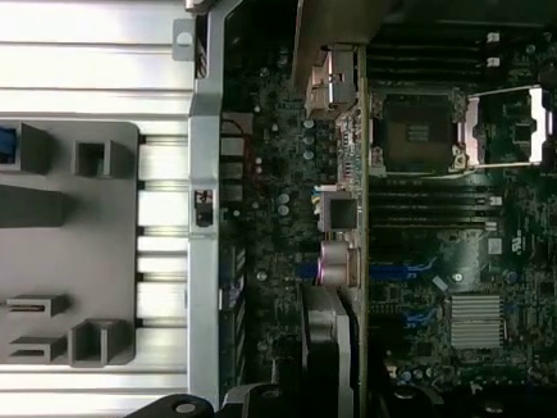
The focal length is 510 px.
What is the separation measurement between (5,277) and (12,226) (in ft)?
0.373

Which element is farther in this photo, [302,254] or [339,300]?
[302,254]

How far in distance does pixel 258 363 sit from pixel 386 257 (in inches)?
5.44

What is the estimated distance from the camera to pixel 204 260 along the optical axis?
0.271 m

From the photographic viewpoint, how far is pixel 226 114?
39.1cm

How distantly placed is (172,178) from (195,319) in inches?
7.81

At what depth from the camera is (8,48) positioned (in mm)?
445

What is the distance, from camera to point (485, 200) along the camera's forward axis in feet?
1.368

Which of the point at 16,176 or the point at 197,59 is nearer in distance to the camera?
the point at 197,59

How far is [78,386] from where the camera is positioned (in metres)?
0.442

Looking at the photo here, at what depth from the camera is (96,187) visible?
0.439 meters

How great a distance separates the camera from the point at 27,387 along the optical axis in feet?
1.451

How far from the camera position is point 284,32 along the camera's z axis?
0.421m

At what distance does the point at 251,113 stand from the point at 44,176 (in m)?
0.191

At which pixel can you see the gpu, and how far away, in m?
(342, 280), 0.142 m

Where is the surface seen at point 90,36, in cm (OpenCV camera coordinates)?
(-16.4, -15.0, 44.4)

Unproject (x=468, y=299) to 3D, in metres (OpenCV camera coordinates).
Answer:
(0.159, 0.076, 0.414)
